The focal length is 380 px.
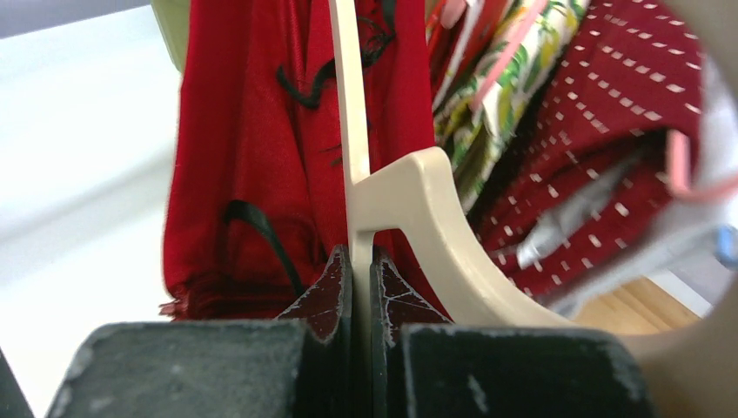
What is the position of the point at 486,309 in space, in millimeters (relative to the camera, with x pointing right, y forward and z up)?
(25, 79, -21)

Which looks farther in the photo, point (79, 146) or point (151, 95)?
point (151, 95)

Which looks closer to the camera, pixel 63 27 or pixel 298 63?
pixel 298 63

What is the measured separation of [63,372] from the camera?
35.3 cm

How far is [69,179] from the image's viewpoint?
1.482ft

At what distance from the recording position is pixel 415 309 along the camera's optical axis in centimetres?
8.4

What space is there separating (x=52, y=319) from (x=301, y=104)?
1.240ft

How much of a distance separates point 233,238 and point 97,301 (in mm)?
305

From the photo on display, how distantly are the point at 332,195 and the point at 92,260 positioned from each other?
374mm

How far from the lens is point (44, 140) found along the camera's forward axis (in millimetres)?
472

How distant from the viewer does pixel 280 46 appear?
0.180 meters

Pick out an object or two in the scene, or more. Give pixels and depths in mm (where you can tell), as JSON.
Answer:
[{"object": "red skirt", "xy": [253, 157], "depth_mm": 183}, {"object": "hanger", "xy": [361, 157]}]

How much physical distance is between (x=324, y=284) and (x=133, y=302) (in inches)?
15.16

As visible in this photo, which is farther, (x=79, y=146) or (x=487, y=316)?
(x=79, y=146)

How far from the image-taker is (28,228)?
0.414 metres

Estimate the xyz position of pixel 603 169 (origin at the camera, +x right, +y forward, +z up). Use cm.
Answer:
(10.6, 16.7, 1.8)

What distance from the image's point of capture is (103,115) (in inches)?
19.98

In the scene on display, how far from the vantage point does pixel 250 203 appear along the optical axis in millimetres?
186
